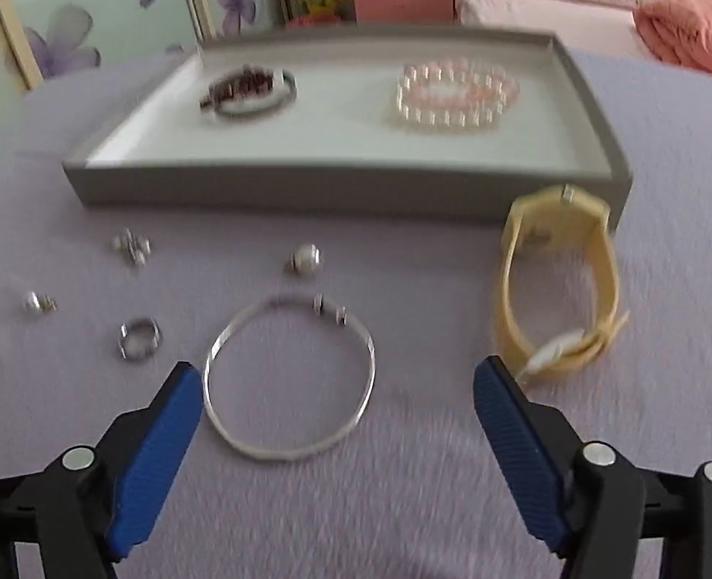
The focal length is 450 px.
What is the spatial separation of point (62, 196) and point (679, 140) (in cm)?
45.2

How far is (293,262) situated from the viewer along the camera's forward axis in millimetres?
202

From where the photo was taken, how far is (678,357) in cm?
15.4

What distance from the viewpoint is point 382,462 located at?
14.7 cm

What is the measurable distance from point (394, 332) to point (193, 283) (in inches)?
3.92

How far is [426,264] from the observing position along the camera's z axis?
0.660 feet

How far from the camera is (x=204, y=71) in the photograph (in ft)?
1.21

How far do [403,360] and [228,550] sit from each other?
0.316 ft

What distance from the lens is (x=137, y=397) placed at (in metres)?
0.17

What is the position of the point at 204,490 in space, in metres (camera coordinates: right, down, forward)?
(-0.053, 0.073, 0.144)

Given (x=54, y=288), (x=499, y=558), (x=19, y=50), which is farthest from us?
(x=19, y=50)

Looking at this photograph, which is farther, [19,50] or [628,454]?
[19,50]

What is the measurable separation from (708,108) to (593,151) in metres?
0.20

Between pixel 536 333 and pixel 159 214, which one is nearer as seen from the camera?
pixel 536 333

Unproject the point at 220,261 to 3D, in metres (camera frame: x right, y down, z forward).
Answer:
(-0.067, -0.013, 0.215)

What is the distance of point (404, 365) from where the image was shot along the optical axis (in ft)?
0.56

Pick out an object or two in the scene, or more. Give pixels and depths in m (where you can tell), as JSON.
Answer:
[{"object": "ring", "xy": [140, 341]}, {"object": "grey tray", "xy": [341, 191], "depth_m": 0.210}, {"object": "yellow watch", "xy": [559, 286], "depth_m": 0.186}, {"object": "silver bangle", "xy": [290, 381]}]

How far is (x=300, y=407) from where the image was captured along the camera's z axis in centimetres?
16.3
